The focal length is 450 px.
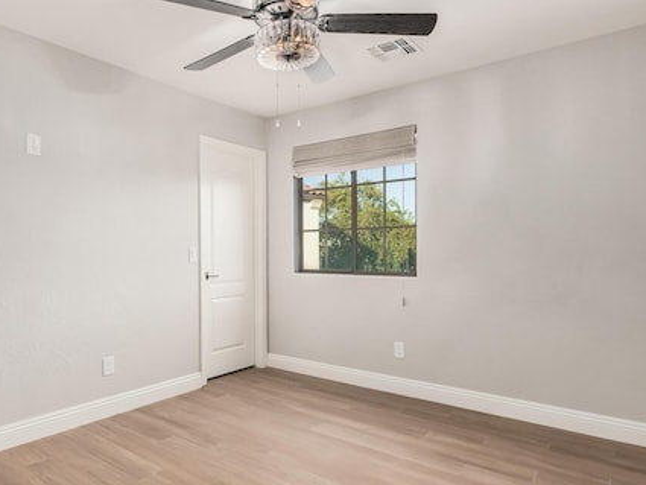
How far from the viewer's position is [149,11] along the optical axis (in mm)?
2472

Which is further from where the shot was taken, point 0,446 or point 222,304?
point 222,304

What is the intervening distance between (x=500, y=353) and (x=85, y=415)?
297 centimetres

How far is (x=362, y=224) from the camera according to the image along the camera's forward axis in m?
4.16

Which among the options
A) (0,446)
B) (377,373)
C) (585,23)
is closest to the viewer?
(0,446)

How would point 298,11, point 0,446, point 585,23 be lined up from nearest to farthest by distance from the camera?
point 298,11
point 0,446
point 585,23

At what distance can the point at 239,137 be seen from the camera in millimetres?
4291

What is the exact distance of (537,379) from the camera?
325 centimetres

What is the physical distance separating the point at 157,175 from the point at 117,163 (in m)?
0.36

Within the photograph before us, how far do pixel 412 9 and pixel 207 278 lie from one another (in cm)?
262

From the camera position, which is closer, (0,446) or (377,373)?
(0,446)

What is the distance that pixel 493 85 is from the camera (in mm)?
3439

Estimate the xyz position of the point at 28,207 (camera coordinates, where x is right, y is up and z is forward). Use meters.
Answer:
(-1.90, 0.23, 2.68)

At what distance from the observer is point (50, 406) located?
275 centimetres

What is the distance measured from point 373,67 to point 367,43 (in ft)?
1.41

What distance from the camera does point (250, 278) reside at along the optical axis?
4.50 meters

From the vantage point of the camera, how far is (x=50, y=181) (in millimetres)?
2799

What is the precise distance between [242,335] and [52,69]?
2802mm

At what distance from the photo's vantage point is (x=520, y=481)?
7.98 feet

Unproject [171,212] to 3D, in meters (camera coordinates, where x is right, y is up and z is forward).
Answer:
(-1.28, 0.25, 3.61)

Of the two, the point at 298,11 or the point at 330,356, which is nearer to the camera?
the point at 298,11

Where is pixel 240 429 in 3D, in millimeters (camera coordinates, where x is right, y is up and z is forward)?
(-560, -1255, 2931)
